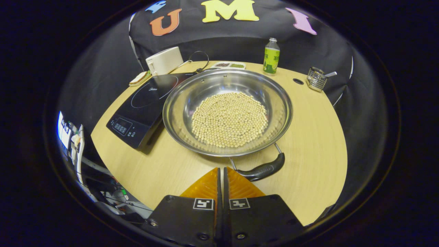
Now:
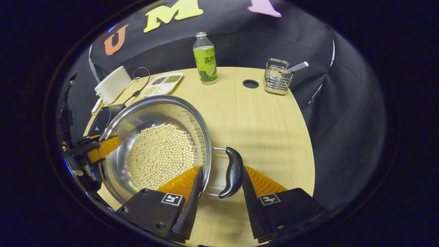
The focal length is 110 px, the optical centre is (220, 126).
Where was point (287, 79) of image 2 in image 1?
[323, 81]
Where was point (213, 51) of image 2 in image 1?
[278, 53]
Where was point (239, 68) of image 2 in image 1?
[287, 70]
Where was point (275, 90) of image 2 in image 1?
[315, 88]
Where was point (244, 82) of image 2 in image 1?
[293, 79]
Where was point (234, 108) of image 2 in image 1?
[294, 93]
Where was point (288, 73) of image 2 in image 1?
[324, 78]
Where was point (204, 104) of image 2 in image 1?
hidden
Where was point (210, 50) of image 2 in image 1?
[278, 52]
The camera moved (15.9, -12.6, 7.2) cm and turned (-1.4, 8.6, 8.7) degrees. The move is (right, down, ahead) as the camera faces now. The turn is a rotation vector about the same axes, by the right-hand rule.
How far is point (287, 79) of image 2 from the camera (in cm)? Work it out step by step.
In image 1: (323, 81)
Lens distortion: too large to triangulate
Depth ~ 26.1 cm
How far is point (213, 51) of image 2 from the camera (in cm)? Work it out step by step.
In image 1: (278, 53)
Lens distortion: too large to triangulate
Depth ~ 25.3 cm
